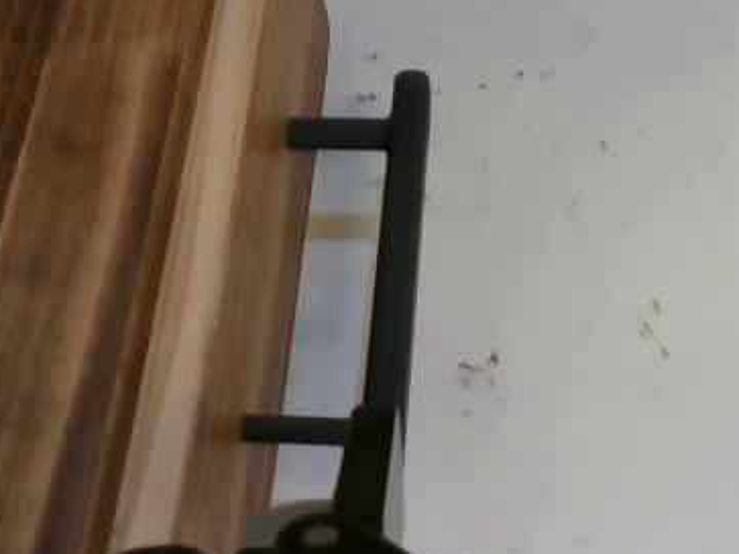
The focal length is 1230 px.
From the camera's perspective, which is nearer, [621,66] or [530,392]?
[530,392]

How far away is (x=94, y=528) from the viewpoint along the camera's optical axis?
34.9 centimetres

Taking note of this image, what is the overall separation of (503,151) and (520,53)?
0.186ft

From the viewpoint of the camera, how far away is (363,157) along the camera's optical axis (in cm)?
56.0

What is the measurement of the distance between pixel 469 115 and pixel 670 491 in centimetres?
19.8

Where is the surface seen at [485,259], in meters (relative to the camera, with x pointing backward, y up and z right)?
(-0.523, 0.007, 0.049)

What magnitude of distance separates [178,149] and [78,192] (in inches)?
1.36

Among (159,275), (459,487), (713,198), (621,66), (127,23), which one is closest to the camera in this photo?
(159,275)

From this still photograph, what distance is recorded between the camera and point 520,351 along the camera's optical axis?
499 mm

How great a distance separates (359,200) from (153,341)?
18.6 centimetres

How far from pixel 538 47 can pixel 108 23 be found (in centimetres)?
22.3

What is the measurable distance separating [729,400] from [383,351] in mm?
145

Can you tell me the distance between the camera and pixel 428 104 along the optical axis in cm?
48.6

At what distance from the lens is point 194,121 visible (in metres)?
0.42

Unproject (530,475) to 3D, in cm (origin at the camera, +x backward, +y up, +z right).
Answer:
(-47.2, -7.6, 6.2)

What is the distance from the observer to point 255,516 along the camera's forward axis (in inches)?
17.87

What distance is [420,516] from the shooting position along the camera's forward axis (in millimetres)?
471

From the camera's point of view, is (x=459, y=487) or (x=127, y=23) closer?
(x=127, y=23)

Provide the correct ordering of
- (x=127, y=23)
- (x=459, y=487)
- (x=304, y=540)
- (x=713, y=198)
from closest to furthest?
(x=304, y=540), (x=127, y=23), (x=459, y=487), (x=713, y=198)

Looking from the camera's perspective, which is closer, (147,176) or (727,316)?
(147,176)

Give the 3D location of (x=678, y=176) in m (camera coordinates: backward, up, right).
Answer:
(-0.528, 0.044, 0.135)

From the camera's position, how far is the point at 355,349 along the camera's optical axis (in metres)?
0.51

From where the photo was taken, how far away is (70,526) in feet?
1.14
